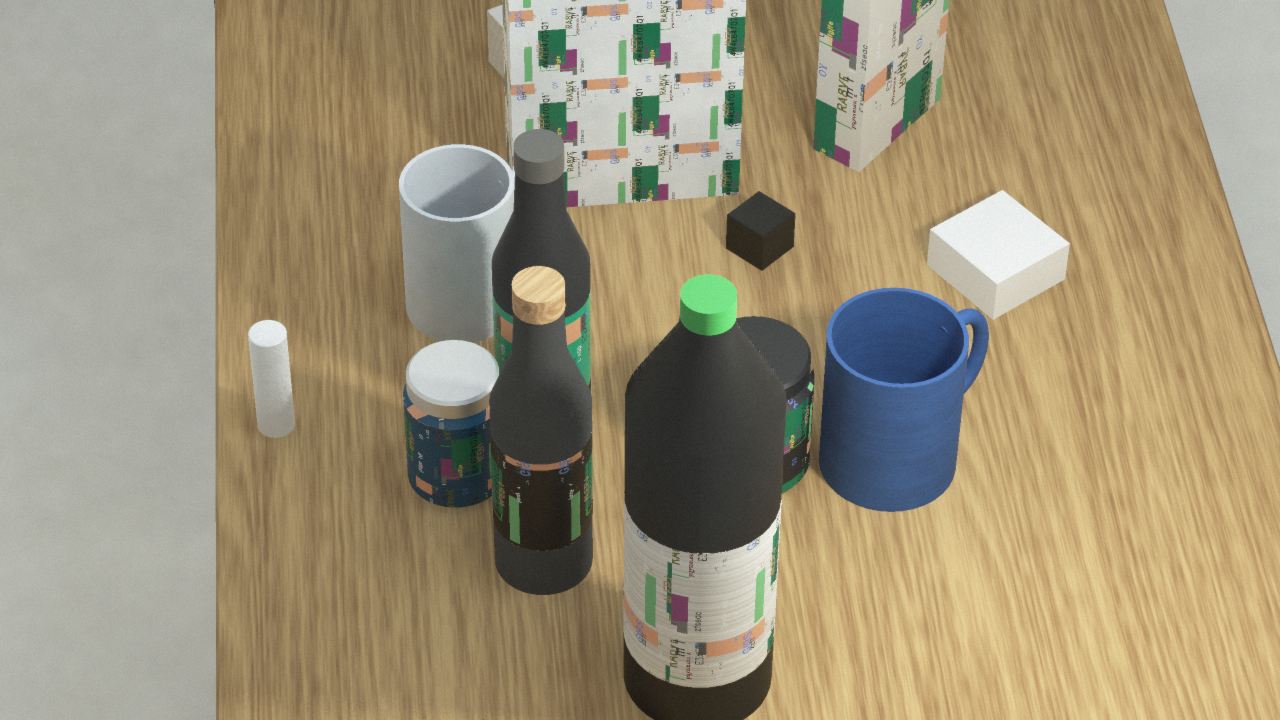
Question: what length is the mug seen at (893, 422)
Use m.
Answer: approximately 0.14 metres

Question: Wider than 0.13 metres? I mean the box seen at (997, 254). Yes or no?
Answer: no

Question: Does the cube seen at (760, 230) fit in 0.07 metres of space side to side? Yes or no?
Answer: yes

Question: What's the mug seen at (893, 422)'s width (m)?
Answer: approximately 0.09 metres

